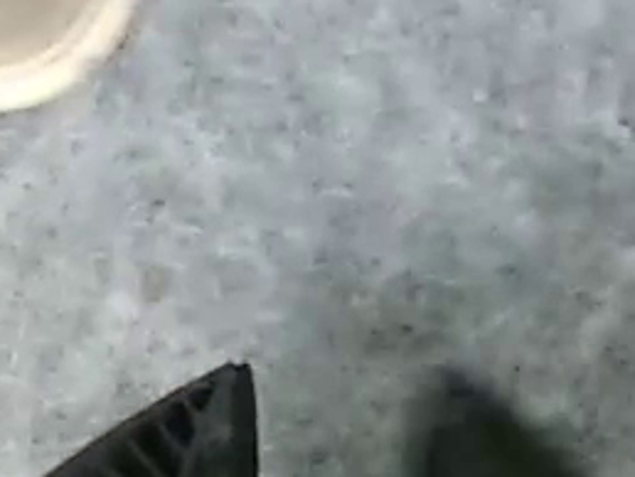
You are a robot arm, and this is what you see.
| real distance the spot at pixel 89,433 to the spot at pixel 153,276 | 0.021 m. |
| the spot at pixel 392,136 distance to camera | 0.139 m. |
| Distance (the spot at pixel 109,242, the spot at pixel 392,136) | 0.038 m. |
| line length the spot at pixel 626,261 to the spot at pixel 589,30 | 0.029 m. |
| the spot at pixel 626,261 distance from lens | 0.136 m. |
